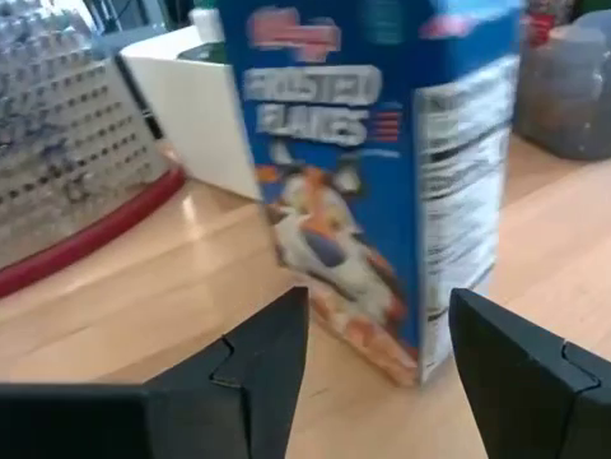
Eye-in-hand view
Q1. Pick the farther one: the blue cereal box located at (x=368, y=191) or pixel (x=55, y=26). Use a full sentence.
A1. Comparing pixel (x=55, y=26) and the blue cereal box located at (x=368, y=191), the more distant object is pixel (x=55, y=26).

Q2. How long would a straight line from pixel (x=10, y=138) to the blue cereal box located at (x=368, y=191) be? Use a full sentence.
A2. The distance from pixel (x=10, y=138) to the blue cereal box located at (x=368, y=191) is 19.7 cm.

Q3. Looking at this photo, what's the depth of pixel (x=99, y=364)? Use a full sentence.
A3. The estimated depth of pixel (x=99, y=364) from the camera is 17.1 cm.

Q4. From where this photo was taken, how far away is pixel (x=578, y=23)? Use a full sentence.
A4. From the viewpoint of this photo, pixel (x=578, y=23) is 19.6 cm away.

